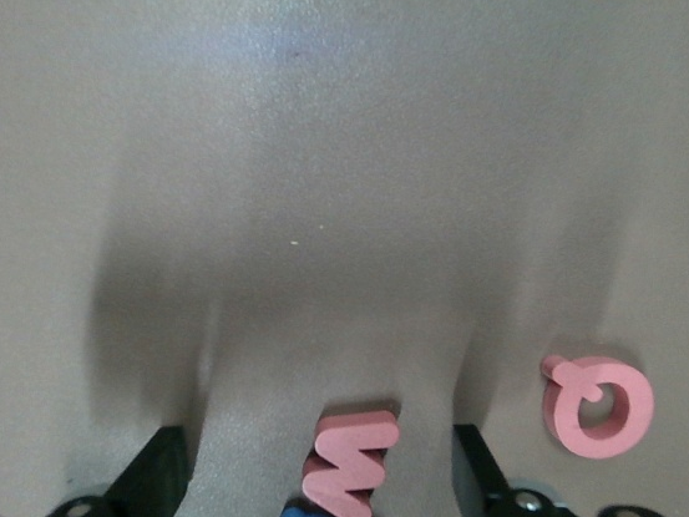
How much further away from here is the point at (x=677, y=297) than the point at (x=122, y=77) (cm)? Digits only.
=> 2.3
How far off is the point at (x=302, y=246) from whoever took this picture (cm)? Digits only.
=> 14.1
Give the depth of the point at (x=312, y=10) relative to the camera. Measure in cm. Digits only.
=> 13.1
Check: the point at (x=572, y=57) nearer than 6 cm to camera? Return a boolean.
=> false
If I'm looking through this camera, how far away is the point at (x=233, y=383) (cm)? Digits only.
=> 14.6
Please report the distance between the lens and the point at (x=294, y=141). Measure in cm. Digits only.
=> 13.6
